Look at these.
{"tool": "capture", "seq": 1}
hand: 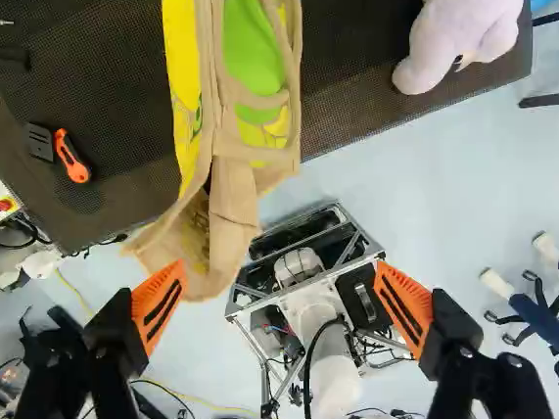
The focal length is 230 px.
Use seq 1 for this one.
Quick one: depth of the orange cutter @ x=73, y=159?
Approx. 43.8 centimeters.
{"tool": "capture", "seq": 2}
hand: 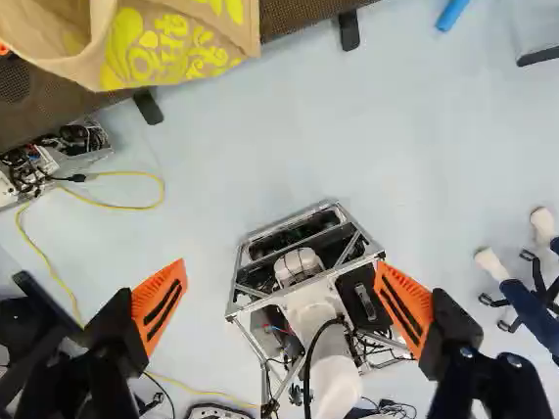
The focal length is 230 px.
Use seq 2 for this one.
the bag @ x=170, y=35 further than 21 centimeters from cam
Yes.
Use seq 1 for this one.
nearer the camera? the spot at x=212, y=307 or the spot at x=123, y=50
The spot at x=123, y=50.
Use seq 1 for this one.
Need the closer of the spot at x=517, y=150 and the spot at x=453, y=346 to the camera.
The spot at x=453, y=346.
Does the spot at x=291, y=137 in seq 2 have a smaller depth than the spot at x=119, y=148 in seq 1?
No.
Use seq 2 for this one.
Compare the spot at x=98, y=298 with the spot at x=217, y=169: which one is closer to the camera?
The spot at x=217, y=169.
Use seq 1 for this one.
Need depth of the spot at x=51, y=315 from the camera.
Approx. 135.4 centimeters.
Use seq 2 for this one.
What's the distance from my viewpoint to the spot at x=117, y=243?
Approx. 123.4 centimeters.
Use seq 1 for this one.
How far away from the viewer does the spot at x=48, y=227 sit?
Approx. 49.8 centimeters.
